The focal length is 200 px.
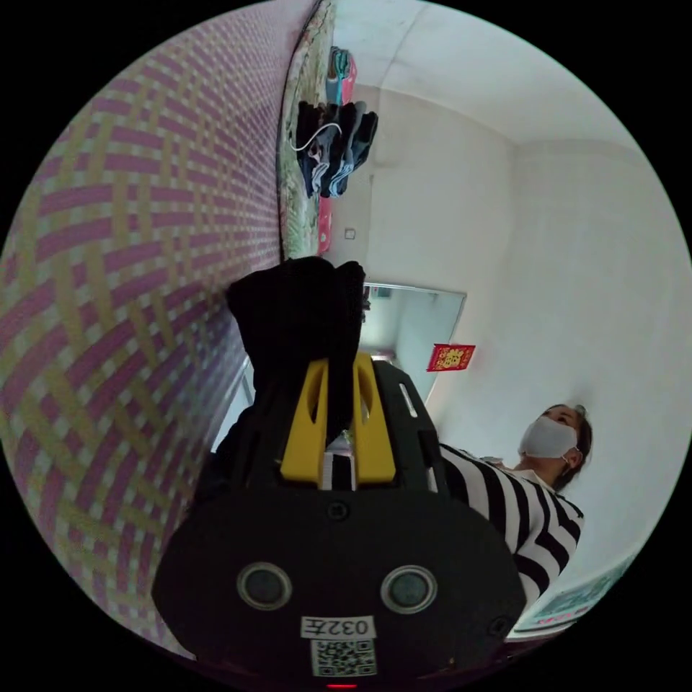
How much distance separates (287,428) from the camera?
0.075 meters

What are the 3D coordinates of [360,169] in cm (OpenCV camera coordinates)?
(9.8, -145.5, 122.7)

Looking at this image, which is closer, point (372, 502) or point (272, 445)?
point (372, 502)

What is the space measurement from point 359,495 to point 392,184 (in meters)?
1.933

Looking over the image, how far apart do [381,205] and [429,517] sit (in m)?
1.892

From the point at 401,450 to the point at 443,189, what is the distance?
6.879 feet

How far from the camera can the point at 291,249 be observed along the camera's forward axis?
48.7 centimetres

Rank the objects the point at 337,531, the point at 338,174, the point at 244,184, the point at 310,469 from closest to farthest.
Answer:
the point at 337,531
the point at 310,469
the point at 244,184
the point at 338,174

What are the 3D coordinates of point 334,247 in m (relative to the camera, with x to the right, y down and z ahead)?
(-0.119, -0.909, 1.631)

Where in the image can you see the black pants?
(299, 310)

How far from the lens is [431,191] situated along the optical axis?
1336mm

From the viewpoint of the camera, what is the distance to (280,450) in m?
0.066

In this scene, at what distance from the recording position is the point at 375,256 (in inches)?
67.02

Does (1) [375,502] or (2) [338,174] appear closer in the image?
(1) [375,502]

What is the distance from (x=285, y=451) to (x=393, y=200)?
75.03 inches

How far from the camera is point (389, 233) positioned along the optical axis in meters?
1.578

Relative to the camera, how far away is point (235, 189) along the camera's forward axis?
7.71 inches

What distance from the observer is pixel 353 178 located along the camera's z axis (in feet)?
4.169
